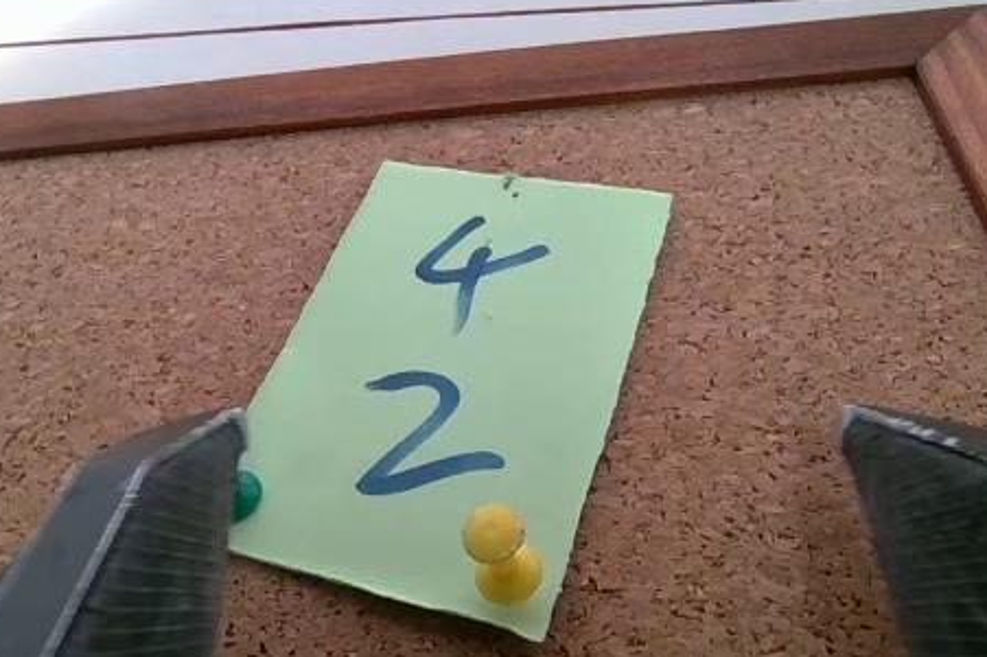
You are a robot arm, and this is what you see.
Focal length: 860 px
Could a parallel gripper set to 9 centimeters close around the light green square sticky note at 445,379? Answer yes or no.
Yes.

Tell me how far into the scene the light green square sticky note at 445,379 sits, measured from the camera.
From where the picture was taken, the light green square sticky note at 445,379 is about 0.130 meters away.

